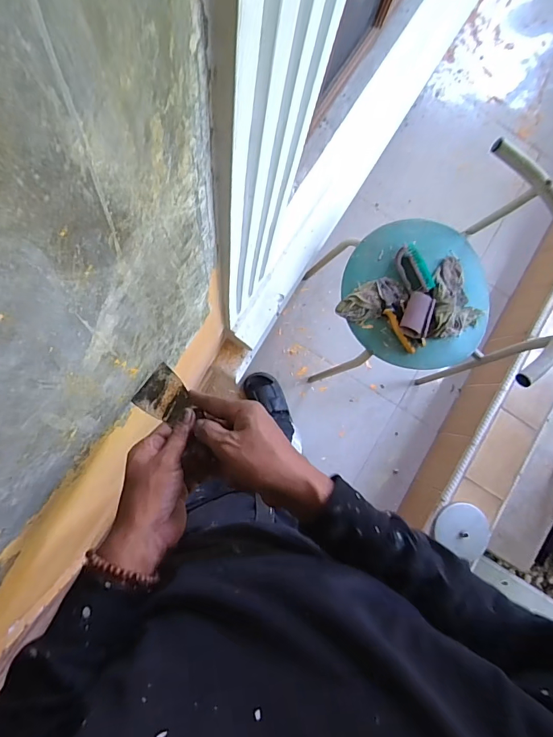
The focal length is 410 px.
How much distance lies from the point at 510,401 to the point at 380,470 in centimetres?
45.7

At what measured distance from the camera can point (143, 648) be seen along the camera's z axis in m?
0.28

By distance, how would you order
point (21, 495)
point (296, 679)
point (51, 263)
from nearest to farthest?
point (51, 263) < point (296, 679) < point (21, 495)

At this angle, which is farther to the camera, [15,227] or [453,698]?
[453,698]

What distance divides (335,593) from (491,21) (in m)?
2.13

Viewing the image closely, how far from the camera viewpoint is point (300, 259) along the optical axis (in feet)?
3.47

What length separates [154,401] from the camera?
486 millimetres

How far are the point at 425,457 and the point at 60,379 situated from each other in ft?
4.32

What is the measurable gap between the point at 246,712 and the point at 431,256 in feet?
3.34

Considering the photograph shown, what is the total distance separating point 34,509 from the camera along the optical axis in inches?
15.14

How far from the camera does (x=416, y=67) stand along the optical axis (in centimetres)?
113.6

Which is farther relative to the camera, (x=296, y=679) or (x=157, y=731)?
(x=296, y=679)

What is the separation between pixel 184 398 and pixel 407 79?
115.5cm

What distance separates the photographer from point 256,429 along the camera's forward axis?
37.6cm

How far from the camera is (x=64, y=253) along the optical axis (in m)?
0.19

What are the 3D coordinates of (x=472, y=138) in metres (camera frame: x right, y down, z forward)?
(0.748, -0.878, 1.565)

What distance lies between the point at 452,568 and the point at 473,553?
3.307ft

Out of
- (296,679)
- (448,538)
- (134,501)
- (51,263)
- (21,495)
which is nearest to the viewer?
(51,263)

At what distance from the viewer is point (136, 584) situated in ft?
1.17

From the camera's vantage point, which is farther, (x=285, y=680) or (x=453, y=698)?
(x=285, y=680)

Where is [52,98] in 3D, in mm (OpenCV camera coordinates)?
(-74, -90, 136)

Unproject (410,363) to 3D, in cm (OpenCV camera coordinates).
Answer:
(33.0, -1.2, 101.1)

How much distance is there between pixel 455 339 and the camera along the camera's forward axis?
1013 mm
